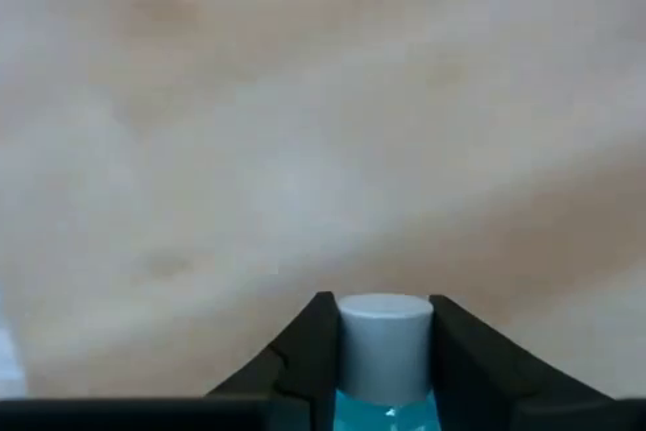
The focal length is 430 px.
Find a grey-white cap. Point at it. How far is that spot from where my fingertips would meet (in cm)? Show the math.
Where the fingertips would meet: pixel (383, 311), depth ≈ 10.9 cm
Grey-white cap: pixel (382, 323), depth ≈ 8.6 cm
Ahead = object depth − fingertip depth = 8.6 − 10.9 = -2.3 cm
Right of the fingertips ≈ -0.2 cm
Down from the fingertips ≈ -0.1 cm
Distance = √(ahead² + right² + down²) = √((-2.3)² + (-0.2)² + (-0.1)²) = 2.3 cm
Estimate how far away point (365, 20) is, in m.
0.15
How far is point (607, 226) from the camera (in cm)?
13.5
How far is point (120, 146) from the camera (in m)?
0.16
